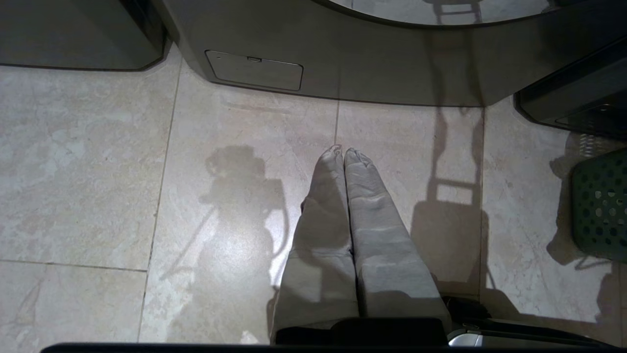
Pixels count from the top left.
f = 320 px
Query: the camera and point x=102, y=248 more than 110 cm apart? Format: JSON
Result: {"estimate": false}
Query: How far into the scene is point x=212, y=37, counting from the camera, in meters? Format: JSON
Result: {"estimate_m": 0.477}
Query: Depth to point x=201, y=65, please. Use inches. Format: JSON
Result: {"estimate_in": 22.7}
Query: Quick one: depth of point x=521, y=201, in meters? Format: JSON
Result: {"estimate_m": 0.698}
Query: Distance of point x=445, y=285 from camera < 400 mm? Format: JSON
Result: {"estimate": false}
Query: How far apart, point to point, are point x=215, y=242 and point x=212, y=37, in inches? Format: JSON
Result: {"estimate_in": 14.5}
